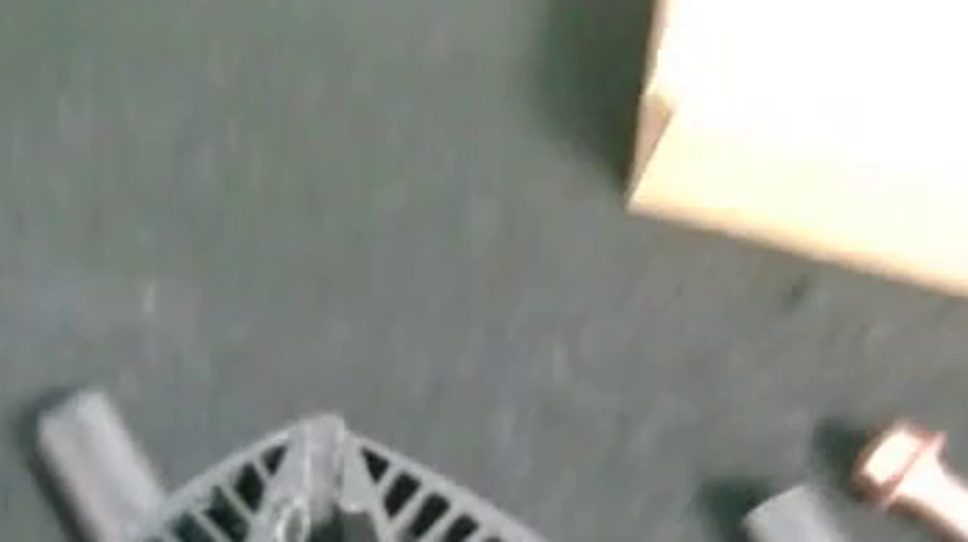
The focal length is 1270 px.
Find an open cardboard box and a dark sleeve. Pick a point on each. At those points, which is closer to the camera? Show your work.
Open cardboard box: pixel (955, 46), depth ≈ 37.4 cm
Dark sleeve: pixel (93, 467), depth ≈ 26.3 cm
Depths: 26.3 < 37.4
Closer to the camera: dark sleeve
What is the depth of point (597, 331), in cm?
30.8
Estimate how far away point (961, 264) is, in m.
0.33
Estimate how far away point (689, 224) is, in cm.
33.3
